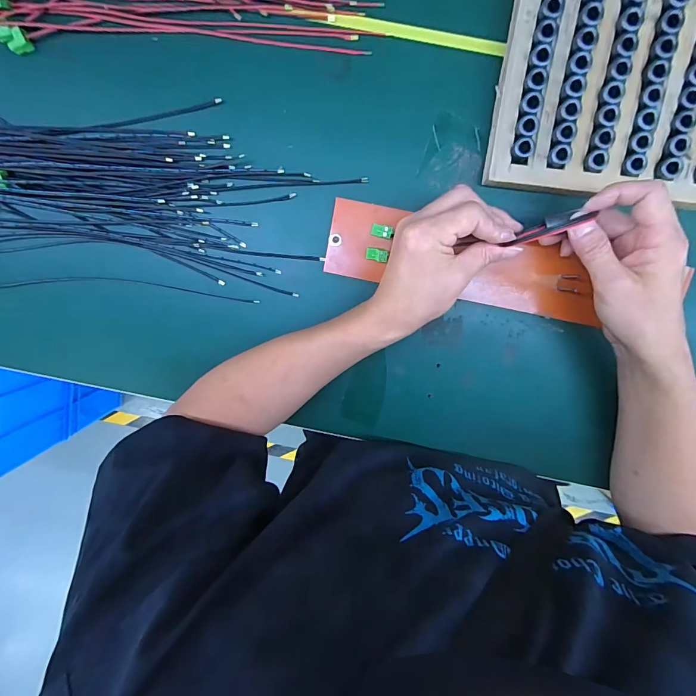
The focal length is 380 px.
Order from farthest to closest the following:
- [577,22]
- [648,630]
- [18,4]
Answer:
1. [18,4]
2. [577,22]
3. [648,630]

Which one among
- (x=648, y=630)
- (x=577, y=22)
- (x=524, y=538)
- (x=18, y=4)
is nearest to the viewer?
(x=648, y=630)

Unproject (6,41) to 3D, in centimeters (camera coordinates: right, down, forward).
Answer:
(-31.7, -28.4, 35.0)

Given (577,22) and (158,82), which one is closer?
(577,22)

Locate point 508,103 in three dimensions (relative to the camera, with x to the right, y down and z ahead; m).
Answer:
(0.140, -0.213, 0.328)

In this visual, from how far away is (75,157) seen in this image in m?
0.368

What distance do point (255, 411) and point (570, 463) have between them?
1.118 ft

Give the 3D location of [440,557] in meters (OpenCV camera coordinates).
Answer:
(0.059, 0.134, 0.241)

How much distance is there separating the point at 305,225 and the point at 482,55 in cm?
22.0

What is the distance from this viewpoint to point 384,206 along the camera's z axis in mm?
364

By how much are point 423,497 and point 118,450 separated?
256mm

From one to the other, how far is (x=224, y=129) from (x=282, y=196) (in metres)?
0.083

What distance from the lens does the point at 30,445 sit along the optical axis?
0.897m

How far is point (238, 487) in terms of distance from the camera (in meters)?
0.285

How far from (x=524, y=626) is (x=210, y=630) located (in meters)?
0.165

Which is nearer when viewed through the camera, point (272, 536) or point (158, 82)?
point (272, 536)

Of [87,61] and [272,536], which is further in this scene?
[87,61]

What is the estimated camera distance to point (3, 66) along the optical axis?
36.0cm

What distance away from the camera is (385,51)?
0.345 metres

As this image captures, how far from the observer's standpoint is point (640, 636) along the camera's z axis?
0.704ft

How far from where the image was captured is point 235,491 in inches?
10.94

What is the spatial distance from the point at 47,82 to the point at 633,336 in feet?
1.885

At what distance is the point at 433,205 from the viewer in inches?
12.14
